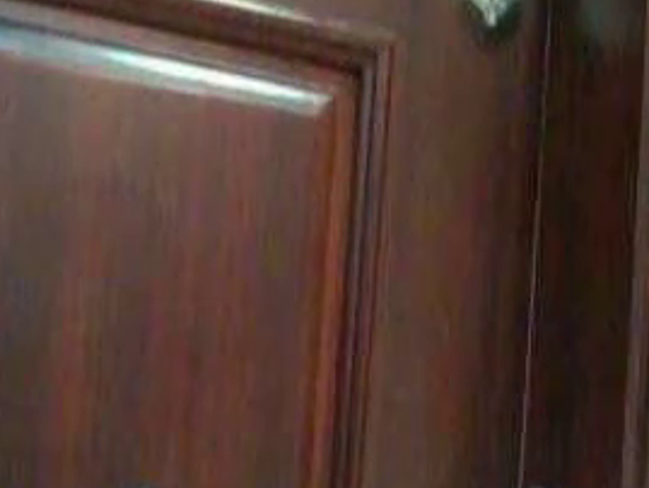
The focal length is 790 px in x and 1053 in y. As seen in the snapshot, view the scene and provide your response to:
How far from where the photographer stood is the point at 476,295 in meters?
0.539

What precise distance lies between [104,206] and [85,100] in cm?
4.8

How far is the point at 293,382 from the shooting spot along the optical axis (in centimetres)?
49.7

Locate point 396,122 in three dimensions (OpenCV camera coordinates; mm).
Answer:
(47, -60, 522)

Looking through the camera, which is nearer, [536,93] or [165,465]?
[165,465]

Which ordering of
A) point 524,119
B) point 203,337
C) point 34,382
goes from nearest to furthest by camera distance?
1. point 34,382
2. point 203,337
3. point 524,119

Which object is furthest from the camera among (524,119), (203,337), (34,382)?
(524,119)

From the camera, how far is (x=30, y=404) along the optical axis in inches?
17.51

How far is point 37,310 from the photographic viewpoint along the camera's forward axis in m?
0.447

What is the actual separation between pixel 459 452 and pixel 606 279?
0.131m

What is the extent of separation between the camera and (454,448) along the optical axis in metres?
0.532

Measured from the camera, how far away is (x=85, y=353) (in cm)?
45.5

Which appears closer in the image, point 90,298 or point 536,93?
point 90,298

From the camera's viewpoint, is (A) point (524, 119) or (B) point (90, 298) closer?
(B) point (90, 298)

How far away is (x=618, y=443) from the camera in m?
0.454

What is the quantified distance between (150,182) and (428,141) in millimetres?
185

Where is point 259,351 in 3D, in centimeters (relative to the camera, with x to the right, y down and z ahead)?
(-4.1, 5.0, 49.0)

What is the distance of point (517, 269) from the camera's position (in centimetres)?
54.9

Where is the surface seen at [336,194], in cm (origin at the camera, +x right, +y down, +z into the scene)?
(0.7, -2.4, 50.9)

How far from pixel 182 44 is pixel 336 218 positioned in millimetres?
127

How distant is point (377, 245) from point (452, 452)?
118 mm

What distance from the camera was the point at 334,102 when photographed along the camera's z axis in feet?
1.671

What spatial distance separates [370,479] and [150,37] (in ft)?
0.821
